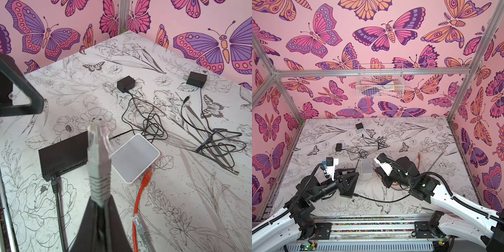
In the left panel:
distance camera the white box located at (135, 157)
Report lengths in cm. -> 32.4 centimetres
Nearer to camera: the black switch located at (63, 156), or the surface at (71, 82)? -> The black switch located at (63, 156)
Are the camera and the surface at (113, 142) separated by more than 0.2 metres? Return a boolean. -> True
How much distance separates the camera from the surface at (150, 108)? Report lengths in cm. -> 44.0 centimetres
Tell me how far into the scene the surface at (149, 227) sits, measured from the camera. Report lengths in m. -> 0.274 metres
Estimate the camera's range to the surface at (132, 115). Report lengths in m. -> 0.419 metres
